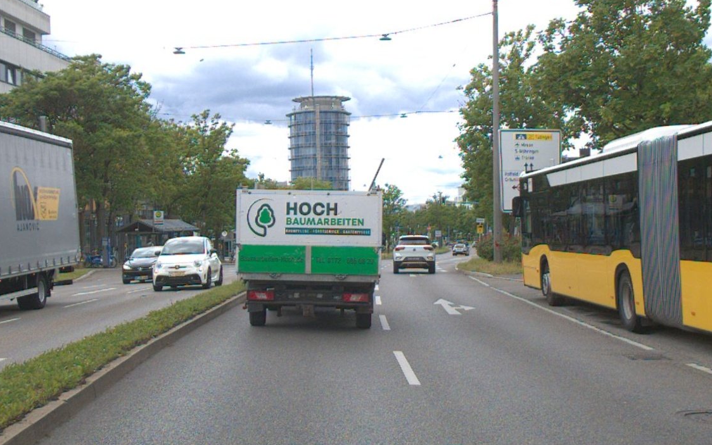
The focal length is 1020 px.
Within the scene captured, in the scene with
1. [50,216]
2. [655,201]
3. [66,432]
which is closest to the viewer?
[66,432]

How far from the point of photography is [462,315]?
19.4m

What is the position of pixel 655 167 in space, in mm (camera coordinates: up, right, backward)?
(768, 4369, -15243)

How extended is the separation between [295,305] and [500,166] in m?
24.5

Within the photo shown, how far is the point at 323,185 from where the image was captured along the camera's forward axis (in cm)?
1471

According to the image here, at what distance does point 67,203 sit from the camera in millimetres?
24003

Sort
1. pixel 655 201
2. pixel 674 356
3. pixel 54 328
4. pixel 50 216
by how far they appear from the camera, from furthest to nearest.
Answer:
pixel 50 216 > pixel 54 328 > pixel 655 201 > pixel 674 356

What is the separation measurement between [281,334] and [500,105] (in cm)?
3018

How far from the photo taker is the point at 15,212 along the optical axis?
66.3 feet

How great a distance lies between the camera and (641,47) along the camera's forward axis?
2465cm

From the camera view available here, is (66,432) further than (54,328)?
No

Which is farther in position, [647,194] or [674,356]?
[647,194]

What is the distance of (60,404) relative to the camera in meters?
7.97

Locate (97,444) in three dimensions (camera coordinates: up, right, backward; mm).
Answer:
(-1514, -1848, -7202)

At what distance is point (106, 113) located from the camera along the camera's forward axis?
6025 centimetres

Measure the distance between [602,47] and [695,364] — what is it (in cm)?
1585

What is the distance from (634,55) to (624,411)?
55.7 feet

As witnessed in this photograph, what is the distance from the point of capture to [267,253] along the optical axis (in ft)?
48.4

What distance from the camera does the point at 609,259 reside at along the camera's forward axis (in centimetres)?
1779

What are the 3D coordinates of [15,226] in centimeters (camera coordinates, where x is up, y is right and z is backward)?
(-9, -682, -2015)

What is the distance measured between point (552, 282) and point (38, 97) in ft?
134

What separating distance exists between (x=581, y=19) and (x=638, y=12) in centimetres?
142

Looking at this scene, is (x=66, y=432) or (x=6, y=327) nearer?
(x=66, y=432)
